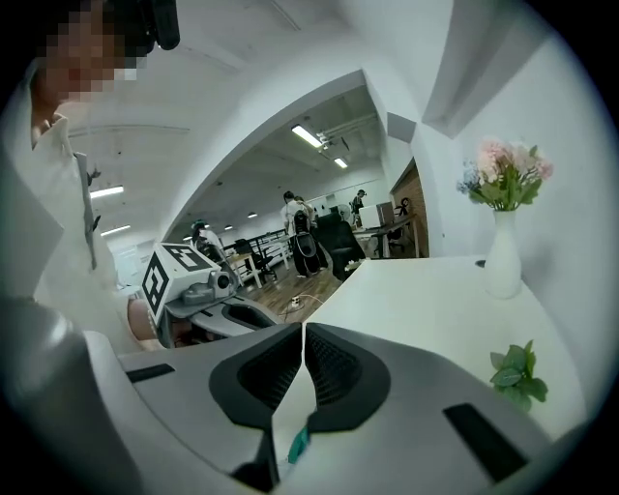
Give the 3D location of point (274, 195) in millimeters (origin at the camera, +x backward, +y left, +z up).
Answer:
(-4718, 1076, 1874)

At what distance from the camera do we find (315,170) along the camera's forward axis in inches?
176.85

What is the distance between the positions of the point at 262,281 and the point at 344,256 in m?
2.449

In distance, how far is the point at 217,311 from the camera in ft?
0.452

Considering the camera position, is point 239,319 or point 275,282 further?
point 275,282

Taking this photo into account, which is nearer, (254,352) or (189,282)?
(254,352)

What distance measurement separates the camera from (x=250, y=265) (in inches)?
126.57

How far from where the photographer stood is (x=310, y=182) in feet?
15.271

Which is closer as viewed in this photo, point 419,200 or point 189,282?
point 189,282

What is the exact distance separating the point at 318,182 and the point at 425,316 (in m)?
4.893

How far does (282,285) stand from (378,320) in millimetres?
2577

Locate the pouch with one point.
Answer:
(297, 447)

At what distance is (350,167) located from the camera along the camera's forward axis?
3984mm

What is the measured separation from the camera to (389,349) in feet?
0.204

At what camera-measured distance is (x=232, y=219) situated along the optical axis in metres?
4.308

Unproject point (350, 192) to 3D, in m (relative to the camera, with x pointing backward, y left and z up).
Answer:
(-4.175, -1.351, 1.772)

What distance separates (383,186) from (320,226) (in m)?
3.318

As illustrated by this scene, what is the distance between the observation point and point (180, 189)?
2.372 m
